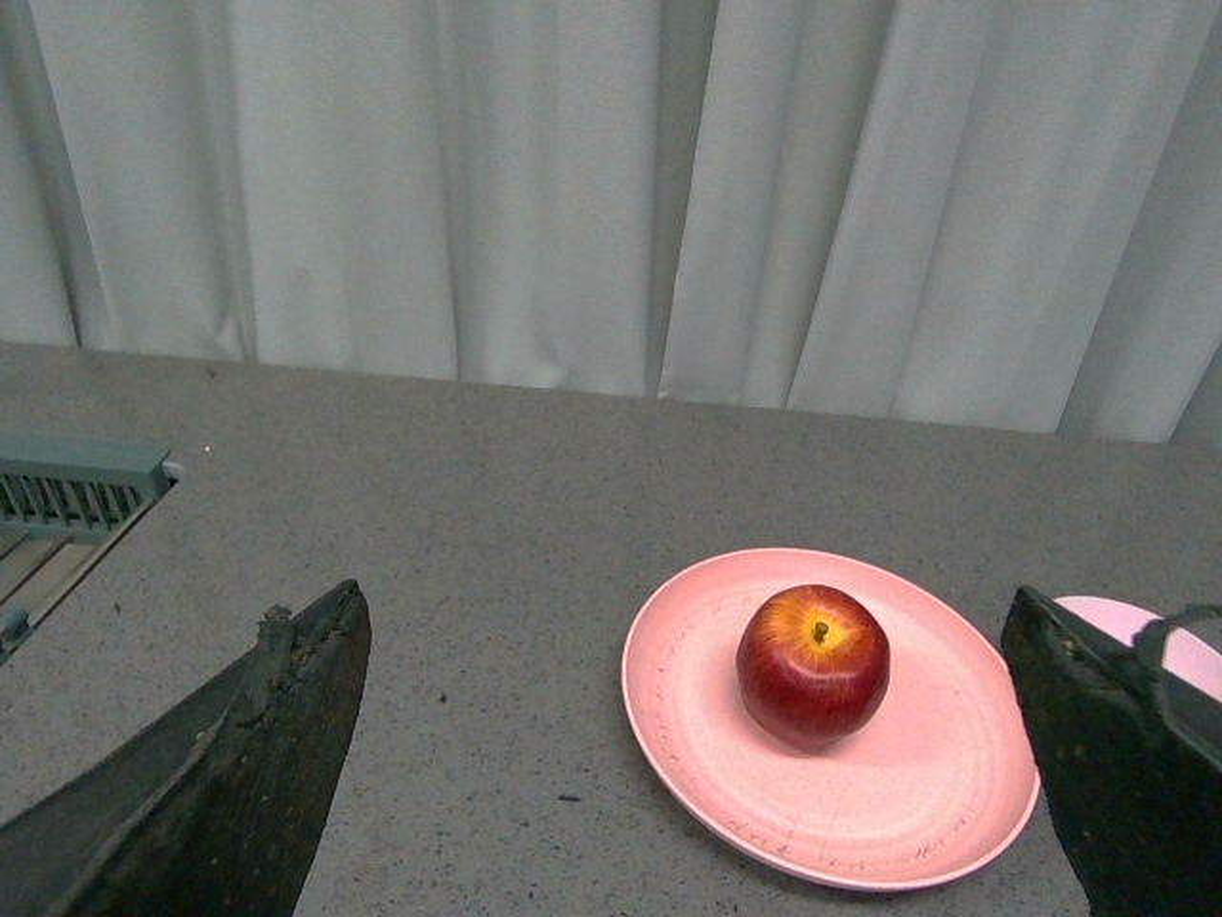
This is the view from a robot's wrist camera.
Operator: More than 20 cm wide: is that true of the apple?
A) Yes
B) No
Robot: B) No
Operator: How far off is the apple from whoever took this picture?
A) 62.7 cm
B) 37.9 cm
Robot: B) 37.9 cm
